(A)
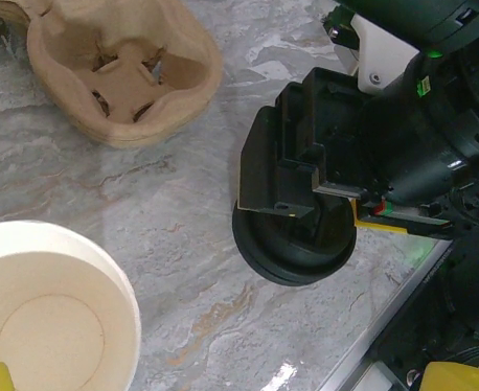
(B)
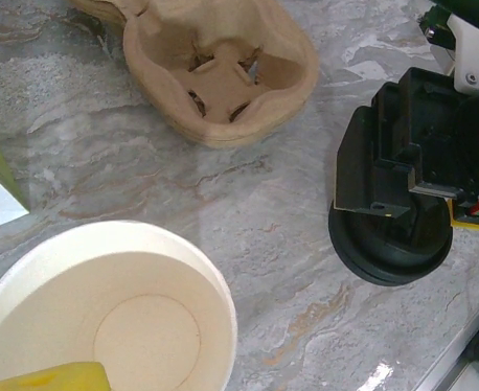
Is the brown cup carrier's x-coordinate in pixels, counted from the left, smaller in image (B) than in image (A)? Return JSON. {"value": "no"}
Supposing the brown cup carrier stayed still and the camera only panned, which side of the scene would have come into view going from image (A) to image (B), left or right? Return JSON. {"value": "left"}
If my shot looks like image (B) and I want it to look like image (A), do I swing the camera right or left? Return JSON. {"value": "right"}
